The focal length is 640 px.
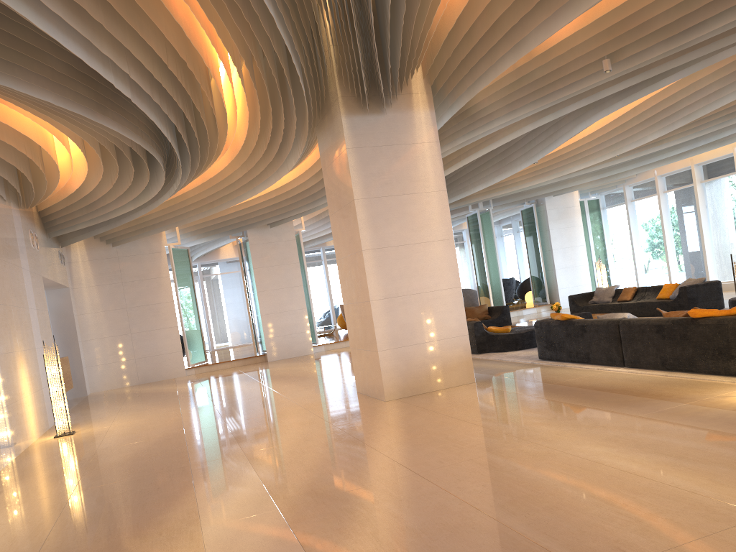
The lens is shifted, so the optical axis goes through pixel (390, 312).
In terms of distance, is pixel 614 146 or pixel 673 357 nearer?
pixel 673 357

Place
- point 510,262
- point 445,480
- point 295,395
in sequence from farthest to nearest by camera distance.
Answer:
point 510,262 > point 295,395 > point 445,480

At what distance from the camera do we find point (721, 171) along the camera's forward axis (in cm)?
1677

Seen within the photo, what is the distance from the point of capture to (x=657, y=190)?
18686mm

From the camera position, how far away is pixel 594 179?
56.9 feet

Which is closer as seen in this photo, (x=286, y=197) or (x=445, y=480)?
(x=445, y=480)

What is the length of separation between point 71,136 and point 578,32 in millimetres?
6483

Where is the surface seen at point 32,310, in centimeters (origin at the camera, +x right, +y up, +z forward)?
(-584, 4, 1042)

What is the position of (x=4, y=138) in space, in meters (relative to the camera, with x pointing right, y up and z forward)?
(-4.67, 2.11, 7.73)

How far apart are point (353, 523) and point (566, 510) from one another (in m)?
1.22

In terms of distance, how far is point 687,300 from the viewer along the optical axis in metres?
12.0

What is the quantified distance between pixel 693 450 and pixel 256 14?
16.4 ft

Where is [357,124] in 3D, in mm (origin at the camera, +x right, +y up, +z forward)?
(-397, 2299, 7791)

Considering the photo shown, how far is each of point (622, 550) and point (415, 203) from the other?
5.75m

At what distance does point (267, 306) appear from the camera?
16910 mm

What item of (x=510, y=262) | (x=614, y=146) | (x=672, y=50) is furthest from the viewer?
(x=510, y=262)

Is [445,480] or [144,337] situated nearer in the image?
[445,480]

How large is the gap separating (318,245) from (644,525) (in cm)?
2227

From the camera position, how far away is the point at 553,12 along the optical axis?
226 inches

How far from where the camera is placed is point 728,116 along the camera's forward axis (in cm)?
1212

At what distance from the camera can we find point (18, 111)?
7273 millimetres

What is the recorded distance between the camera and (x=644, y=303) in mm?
13118

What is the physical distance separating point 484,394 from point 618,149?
28.5 feet
